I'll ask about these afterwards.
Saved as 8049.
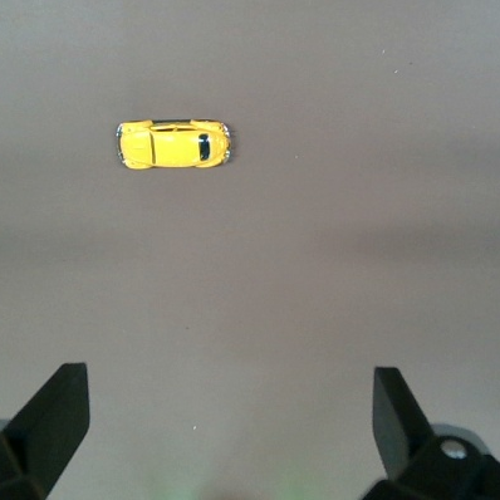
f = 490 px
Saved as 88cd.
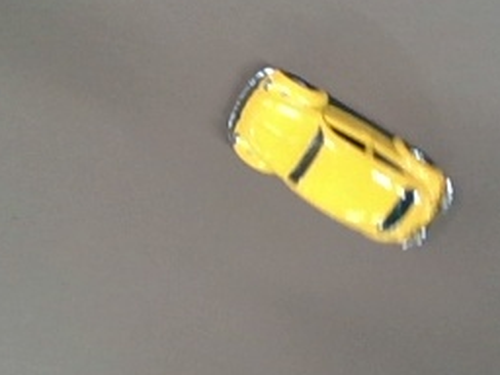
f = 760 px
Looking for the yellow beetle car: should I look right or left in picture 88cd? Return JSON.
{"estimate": "right"}

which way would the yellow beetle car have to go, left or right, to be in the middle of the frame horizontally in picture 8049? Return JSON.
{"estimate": "right"}

